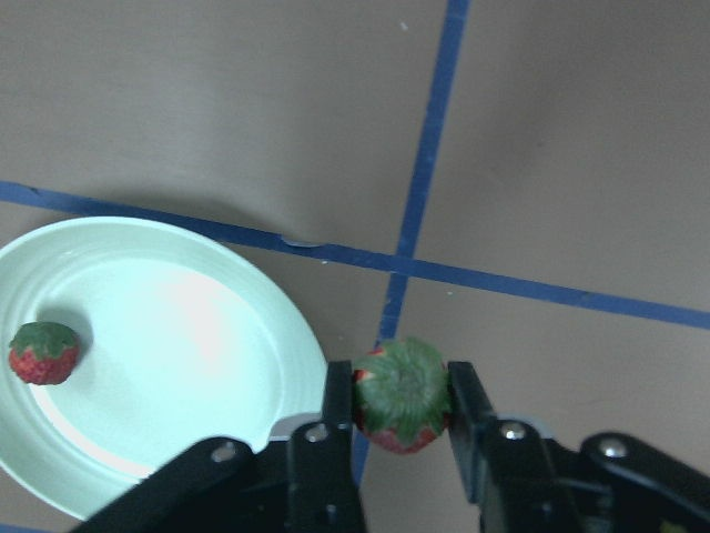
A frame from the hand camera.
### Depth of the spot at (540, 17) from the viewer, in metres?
0.227 metres

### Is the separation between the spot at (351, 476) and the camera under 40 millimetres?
no

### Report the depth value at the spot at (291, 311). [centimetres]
25.4 centimetres

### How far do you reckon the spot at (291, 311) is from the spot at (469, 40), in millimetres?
150 millimetres

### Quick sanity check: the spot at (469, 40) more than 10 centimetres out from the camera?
yes

